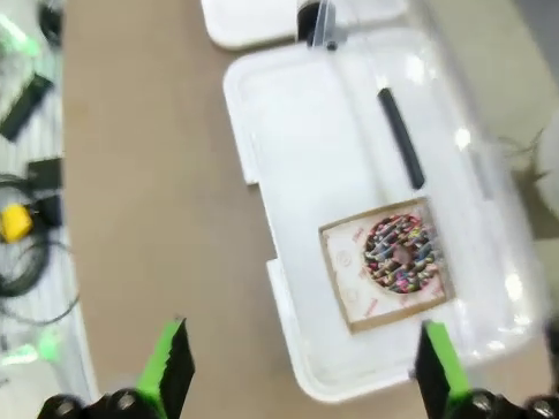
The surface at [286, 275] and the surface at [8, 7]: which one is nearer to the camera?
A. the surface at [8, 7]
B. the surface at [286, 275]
B
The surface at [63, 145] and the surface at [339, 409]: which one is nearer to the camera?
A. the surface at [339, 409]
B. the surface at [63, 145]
A
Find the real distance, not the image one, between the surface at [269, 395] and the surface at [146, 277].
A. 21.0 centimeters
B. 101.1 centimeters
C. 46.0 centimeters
A
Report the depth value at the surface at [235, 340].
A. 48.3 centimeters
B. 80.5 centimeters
A
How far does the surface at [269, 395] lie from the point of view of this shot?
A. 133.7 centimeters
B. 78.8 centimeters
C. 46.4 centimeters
C
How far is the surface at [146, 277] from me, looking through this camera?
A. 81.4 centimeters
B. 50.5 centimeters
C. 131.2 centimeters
B
